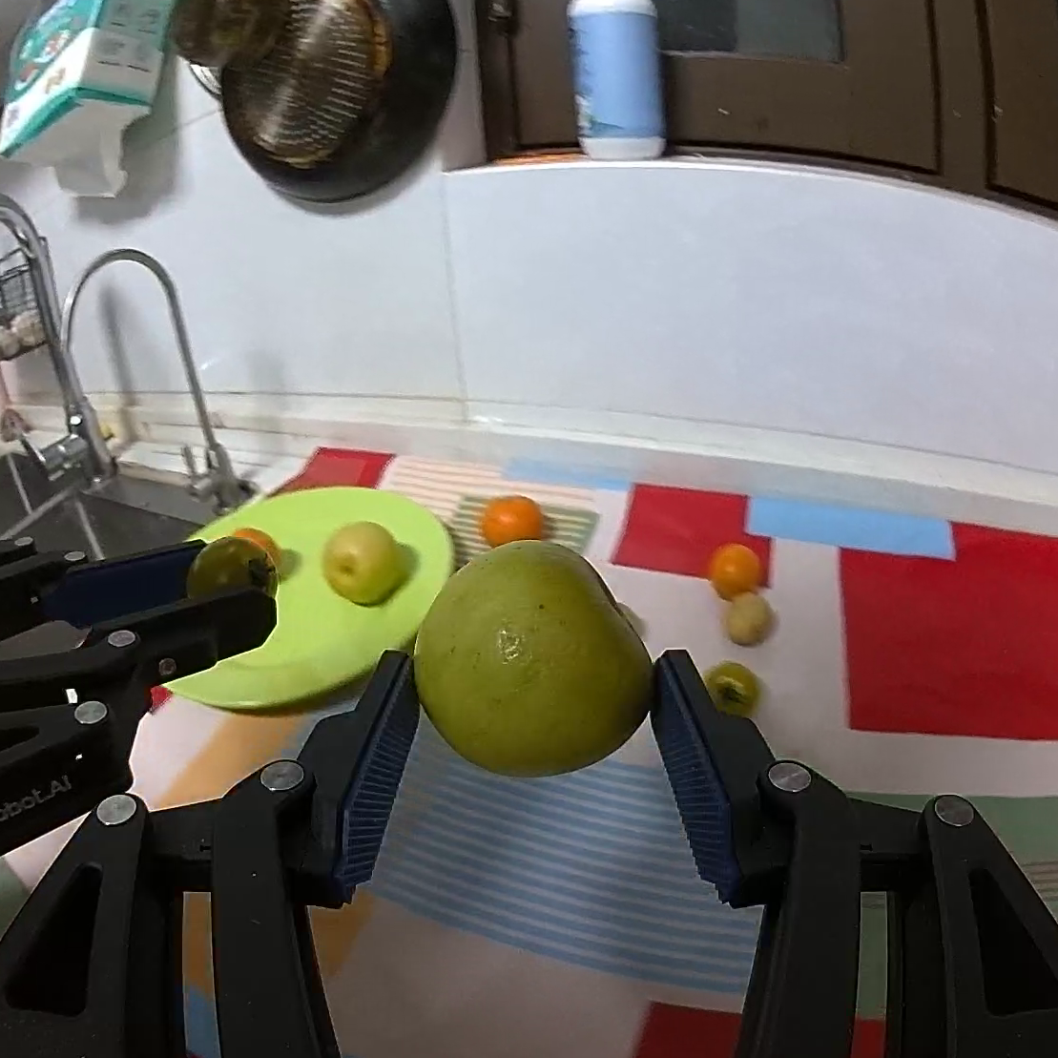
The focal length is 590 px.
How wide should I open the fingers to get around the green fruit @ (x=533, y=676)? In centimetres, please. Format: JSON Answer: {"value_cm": 4}
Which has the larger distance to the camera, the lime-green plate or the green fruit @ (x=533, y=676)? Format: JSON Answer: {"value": "lime-green plate"}
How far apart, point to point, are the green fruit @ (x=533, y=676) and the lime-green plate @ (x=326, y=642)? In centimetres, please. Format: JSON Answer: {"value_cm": 26}
